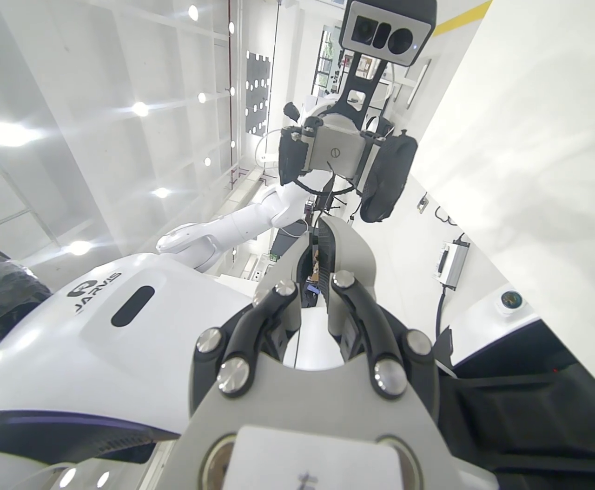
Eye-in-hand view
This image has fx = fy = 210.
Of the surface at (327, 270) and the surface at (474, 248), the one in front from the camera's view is the surface at (327, 270).
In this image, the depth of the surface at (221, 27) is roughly 211.3in.
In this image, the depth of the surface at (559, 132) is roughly 10.5in.
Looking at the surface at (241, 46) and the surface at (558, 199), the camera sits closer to the surface at (558, 199).
